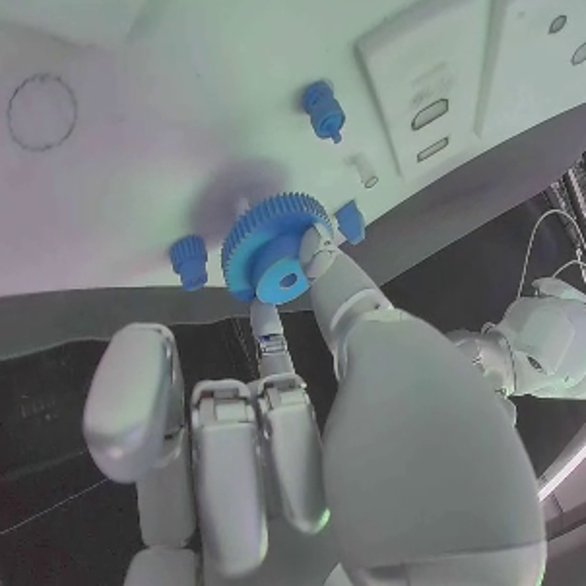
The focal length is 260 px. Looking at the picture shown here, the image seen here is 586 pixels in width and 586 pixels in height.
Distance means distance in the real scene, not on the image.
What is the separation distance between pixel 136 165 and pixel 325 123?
0.076m

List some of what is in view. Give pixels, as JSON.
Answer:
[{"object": "board", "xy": [115, 45]}, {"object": "gear", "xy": [278, 245]}]

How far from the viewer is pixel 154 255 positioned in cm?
14.9

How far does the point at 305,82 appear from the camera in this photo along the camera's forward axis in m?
0.098

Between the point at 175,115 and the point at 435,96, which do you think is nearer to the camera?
the point at 175,115

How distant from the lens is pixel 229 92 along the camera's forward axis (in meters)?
0.089

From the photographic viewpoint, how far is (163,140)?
0.302 feet

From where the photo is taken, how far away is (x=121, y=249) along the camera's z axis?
128 mm

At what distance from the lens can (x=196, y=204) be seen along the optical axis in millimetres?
133

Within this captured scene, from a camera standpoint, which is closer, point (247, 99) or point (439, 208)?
point (247, 99)

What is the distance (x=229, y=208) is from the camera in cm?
15.0

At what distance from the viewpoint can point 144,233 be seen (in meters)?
0.129

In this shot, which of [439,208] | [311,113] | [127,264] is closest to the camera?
[311,113]

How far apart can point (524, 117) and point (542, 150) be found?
13.8 cm

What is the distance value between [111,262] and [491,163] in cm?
33.5

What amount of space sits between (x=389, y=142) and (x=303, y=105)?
0.237ft

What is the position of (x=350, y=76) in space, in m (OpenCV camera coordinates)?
(0.021, -0.076, 0.101)

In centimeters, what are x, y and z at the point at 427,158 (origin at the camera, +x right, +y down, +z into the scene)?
(9.3, -8.2, 16.6)
